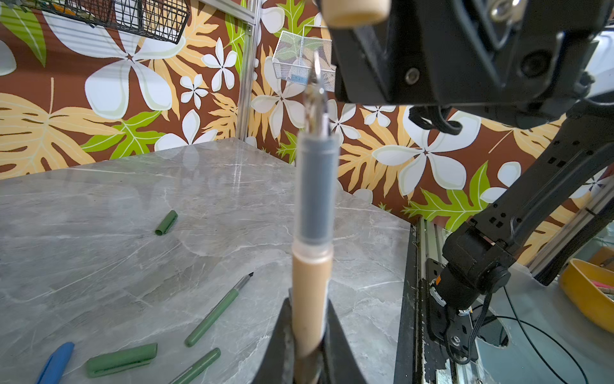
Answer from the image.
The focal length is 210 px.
how far away is point [259, 266] from the camera in this shot
[A] 142 centimetres
[B] 73 centimetres
[C] 37 centimetres
[D] 277 centimetres
C
Please estimate how far point [259, 266] lies from point [97, 213].
[A] 20 centimetres
[B] 30 centimetres
[C] 46 centimetres
[D] 70 centimetres
B
please estimate depth for point [190, 79]
[A] 21 centimetres
[B] 36 centimetres
[C] 12 centimetres
[D] 62 centimetres
D
Estimate the camera's range to point [401, 186].
[A] 68 centimetres
[B] 117 centimetres
A
need distance point [253, 320] to point [298, 319]
[A] 12 centimetres
[B] 27 centimetres
[C] 6 centimetres
B
